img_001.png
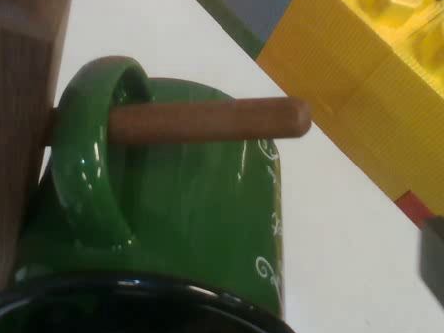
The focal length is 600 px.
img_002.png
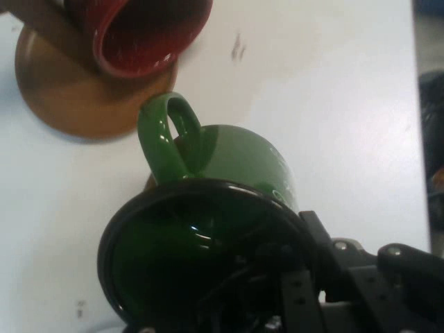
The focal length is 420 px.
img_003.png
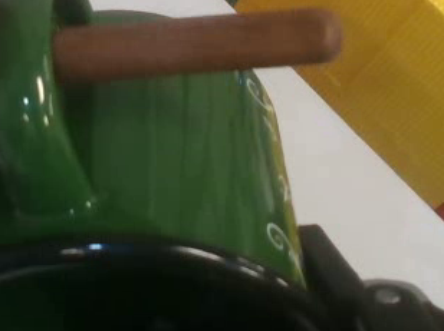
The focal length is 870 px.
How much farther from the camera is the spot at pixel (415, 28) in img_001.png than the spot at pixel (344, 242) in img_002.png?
0.699 m
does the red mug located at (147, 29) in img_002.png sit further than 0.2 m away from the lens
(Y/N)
Y
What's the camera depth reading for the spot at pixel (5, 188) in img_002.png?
0.380 m
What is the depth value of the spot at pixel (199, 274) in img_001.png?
0.144 m
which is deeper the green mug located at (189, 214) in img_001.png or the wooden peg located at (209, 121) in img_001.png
the green mug
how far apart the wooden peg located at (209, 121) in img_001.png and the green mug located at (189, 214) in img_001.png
0.031 m
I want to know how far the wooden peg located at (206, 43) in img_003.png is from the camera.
0.136 m
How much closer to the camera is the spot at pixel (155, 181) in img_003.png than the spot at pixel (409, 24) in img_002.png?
0.214 m
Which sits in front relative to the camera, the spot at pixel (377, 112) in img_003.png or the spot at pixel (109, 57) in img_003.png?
the spot at pixel (109, 57) in img_003.png
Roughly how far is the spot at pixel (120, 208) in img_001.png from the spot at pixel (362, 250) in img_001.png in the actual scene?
0.366 m
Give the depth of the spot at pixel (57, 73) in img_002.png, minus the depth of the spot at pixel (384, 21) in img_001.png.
-0.450 m
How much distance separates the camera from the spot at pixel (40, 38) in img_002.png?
0.382 m
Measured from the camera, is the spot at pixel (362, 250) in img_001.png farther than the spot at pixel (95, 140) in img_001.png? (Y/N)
Y
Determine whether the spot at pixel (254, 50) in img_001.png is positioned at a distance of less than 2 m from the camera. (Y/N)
Y
